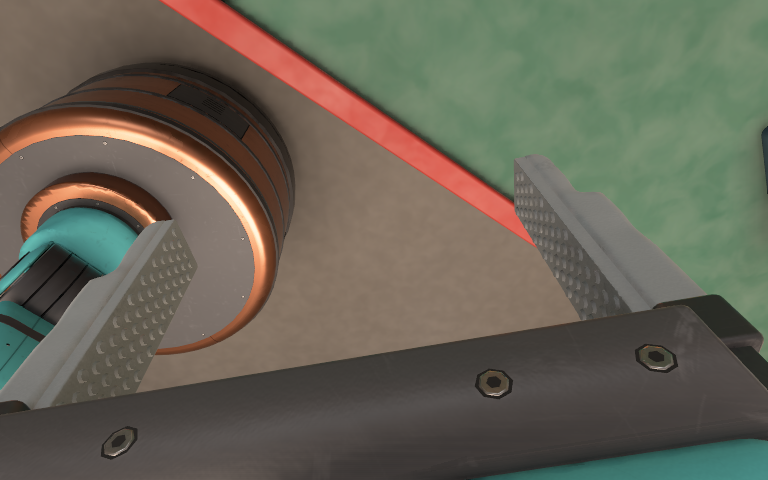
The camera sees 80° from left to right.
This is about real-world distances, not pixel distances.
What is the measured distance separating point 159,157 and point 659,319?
2.877 feet

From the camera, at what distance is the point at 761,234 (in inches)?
23.14

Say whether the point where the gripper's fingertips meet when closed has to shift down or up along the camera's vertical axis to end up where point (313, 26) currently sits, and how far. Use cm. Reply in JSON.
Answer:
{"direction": "up", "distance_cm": 19.2}

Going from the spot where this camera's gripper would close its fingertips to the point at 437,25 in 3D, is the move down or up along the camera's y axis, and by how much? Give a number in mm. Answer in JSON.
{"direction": "up", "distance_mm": 195}

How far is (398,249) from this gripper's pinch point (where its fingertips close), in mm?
1325

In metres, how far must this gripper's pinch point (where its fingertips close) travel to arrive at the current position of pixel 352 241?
1.299

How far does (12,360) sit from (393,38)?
58.4cm

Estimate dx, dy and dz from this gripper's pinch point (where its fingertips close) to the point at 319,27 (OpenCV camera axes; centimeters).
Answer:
(-4.9, -19.1, 27.5)

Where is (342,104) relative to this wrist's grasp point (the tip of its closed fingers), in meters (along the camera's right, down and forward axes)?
(-0.030, -0.127, 0.303)

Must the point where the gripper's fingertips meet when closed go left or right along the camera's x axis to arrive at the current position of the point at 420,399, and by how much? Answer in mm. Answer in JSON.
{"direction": "right", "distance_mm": 17}

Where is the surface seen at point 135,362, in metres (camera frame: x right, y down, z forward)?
(-0.063, 0.031, 0.116)

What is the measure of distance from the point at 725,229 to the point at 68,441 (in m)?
0.706

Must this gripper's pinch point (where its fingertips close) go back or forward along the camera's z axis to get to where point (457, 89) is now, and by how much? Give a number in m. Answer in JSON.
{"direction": "forward", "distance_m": 0.314}

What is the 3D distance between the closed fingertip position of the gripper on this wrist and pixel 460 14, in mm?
353

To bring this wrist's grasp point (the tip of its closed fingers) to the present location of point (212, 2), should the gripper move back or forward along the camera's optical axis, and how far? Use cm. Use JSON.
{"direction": "forward", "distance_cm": 24.9}

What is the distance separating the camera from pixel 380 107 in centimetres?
47.2

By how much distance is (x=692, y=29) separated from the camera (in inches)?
17.60

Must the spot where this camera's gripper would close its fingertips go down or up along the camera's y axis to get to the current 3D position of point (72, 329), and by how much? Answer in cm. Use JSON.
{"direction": "down", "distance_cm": 2.9}

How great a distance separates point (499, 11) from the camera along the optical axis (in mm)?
429

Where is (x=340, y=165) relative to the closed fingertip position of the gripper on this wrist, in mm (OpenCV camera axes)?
(-113, -205, 1154)
